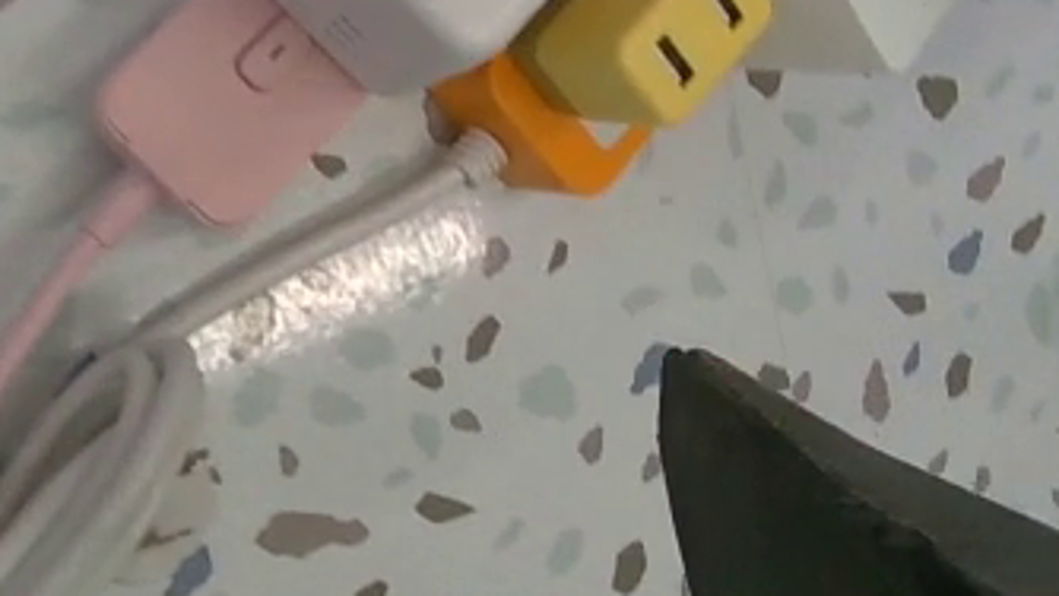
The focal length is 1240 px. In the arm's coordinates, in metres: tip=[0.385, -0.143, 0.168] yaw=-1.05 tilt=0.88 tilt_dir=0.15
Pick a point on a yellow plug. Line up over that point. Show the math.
Yellow plug: pixel (654, 20)
Spot straight below the gripper: (74, 253)
Offset right in the image ≈ 0.111 m
Offset up in the image ≈ 0.051 m
Image right, in the arm's axes = (cos(yaw), sin(yaw)) = (cos(-1.05), sin(-1.05)) = (0.498, -0.867)
Image up, in the arm's axes = (-sin(yaw), cos(yaw)) = (0.867, 0.498)
Move = offset right · image right + offset up · image up = 0.111 · (0.498, -0.867) + 0.051 · (0.867, 0.498) = (0.099, -0.071) m
New position = tip + move = (0.385, -0.143) + (0.099, -0.071) = (0.484, -0.214) m
Length of the move = √(0.099² + (-0.071)²) = 0.122 m
Lined up already (within 0.02 m)? 0.122 ≥ 0.02, so no
